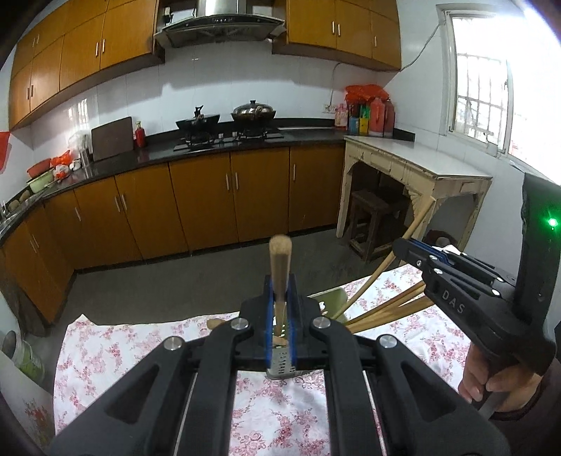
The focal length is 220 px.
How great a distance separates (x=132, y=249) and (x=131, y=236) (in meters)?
0.124

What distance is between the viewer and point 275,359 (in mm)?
250

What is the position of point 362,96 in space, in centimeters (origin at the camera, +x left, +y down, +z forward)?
(-75.2, -120.2, 157.8)

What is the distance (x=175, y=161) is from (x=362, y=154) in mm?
1135

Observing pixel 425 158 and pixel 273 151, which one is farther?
pixel 273 151

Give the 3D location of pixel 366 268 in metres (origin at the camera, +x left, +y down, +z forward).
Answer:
(-0.605, 0.276, 1.392)

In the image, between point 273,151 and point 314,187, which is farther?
point 314,187

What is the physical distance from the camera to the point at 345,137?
132.7cm

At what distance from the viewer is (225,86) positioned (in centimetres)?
143.4

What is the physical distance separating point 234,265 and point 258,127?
3.265 feet

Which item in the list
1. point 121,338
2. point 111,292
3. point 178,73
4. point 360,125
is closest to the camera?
point 121,338

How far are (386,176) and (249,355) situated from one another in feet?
5.955

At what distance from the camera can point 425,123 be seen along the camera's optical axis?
1.359 m

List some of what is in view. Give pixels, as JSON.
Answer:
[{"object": "wooden utensil", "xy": [279, 270]}]

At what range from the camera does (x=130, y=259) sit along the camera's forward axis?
1355mm

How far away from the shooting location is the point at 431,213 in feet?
2.703

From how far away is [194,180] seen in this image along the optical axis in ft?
4.044

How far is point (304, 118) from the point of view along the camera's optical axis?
1765 millimetres
